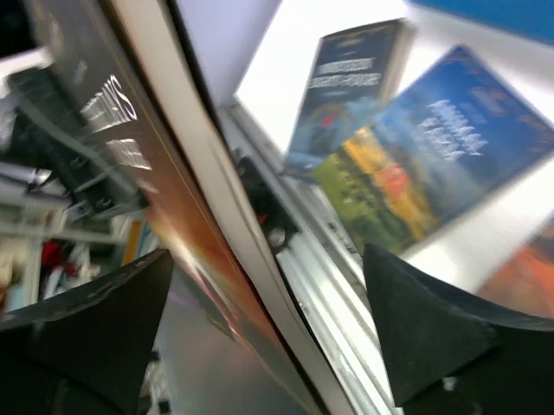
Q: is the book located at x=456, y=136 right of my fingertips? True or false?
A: true
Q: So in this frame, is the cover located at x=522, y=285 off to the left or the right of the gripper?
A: right
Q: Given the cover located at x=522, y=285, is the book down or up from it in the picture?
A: up
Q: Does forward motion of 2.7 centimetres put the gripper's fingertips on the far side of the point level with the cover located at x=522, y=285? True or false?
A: false
